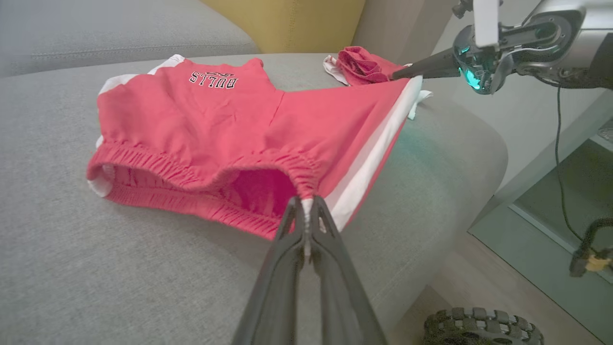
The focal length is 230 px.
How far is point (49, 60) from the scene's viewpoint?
39.3cm

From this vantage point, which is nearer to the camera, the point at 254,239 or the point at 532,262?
the point at 254,239

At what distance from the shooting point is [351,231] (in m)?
0.23

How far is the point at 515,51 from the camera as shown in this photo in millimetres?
219

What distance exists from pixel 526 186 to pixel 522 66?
586mm

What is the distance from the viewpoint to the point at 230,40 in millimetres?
614

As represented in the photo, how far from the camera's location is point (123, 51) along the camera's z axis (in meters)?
0.46

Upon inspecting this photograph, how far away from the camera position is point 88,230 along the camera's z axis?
6.34 inches

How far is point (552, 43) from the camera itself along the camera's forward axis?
202 mm

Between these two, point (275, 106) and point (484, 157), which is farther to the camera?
point (484, 157)

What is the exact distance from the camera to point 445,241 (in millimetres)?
280

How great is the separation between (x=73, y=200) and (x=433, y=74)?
0.38 meters

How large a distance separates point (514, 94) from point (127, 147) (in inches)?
41.02

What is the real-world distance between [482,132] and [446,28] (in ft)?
1.94

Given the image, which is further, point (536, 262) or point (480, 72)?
point (536, 262)

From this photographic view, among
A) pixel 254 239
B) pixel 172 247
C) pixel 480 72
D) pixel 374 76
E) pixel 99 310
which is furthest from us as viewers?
pixel 374 76

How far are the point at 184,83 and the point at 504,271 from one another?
1.06 metres

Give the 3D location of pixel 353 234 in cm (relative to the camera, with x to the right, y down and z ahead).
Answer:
(4.6, 5.0, 22.9)

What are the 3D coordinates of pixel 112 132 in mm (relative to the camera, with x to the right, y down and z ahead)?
(-150, -39, 176)

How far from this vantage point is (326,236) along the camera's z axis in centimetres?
8.0

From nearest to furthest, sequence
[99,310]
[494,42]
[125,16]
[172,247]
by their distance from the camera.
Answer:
[99,310] < [172,247] < [494,42] < [125,16]

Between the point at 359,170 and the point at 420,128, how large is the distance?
0.33 meters

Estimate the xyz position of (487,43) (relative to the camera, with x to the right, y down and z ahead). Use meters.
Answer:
(0.178, -0.137, 0.221)
